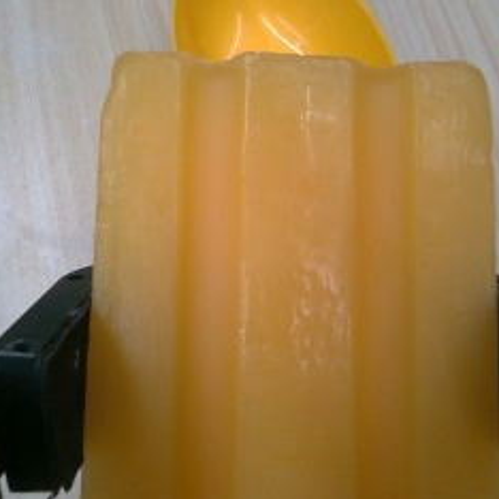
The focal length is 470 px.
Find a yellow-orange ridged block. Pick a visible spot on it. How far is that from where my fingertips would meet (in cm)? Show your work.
Where the fingertips would meet: at (272, 282), depth ~ 11.2 cm
Yellow-orange ridged block: at (295, 387), depth ~ 7.1 cm
Ahead = object depth - fingertip depth = 7.1 - 11.2 = -4.1 cm
Right of the fingertips ~ 0.0 cm
Down from the fingertips ~ 1.4 cm
Total distance = sqrt(ahead**2 + right**2 + down**2) = sqrt((-4.1)**2 + 0.0**2 + 1.4**2) = 4.3 cm
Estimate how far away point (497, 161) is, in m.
0.22
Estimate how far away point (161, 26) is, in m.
0.23
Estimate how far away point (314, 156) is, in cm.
7.5
